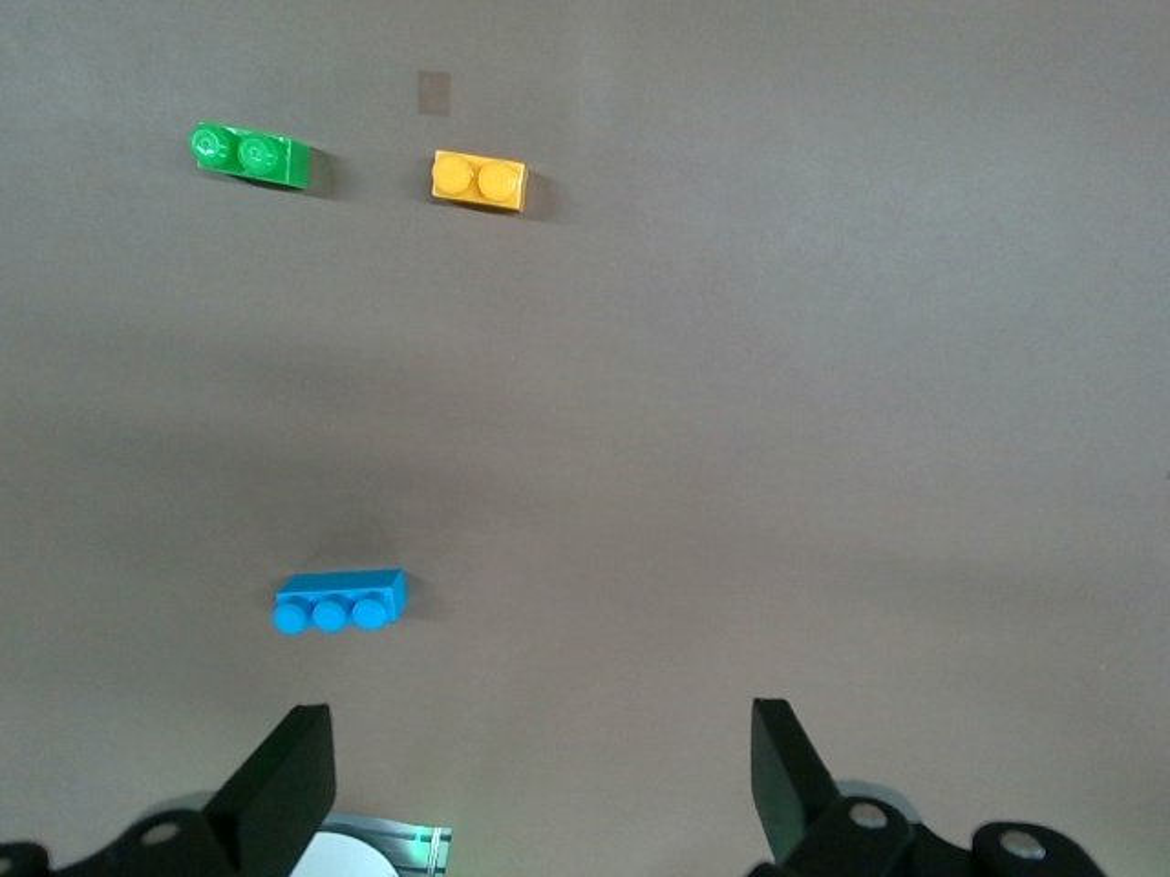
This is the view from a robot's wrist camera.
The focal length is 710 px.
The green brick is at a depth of 47.6 cm.
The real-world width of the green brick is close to 3.4 cm.
